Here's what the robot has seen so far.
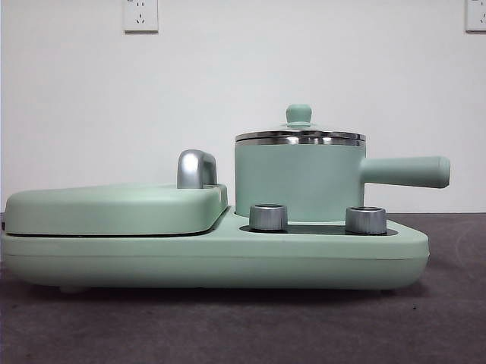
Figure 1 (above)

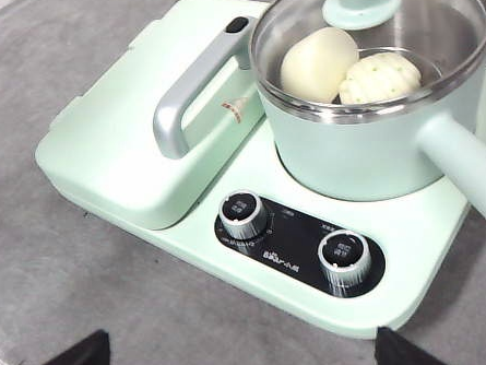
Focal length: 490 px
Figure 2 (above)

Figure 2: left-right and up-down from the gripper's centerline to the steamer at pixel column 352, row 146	70 mm right; 6 mm up.
